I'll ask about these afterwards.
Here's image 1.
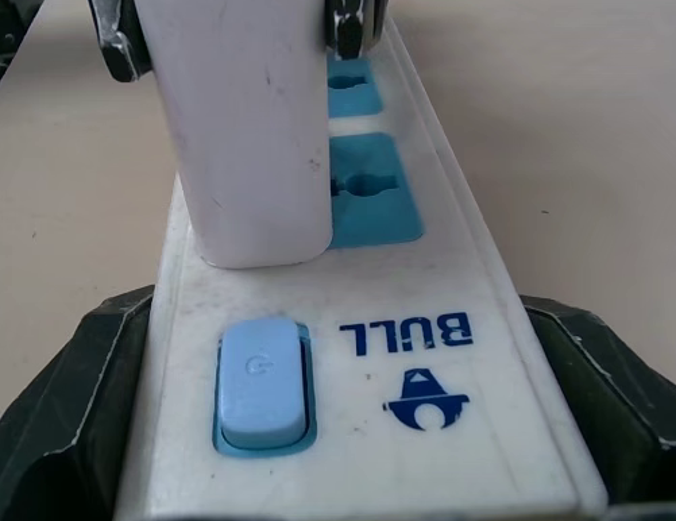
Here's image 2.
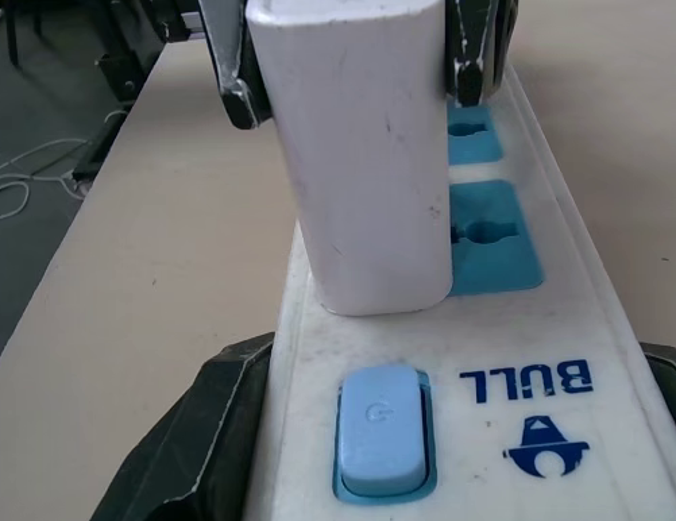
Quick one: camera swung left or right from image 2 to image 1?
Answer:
right
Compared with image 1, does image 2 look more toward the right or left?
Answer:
left
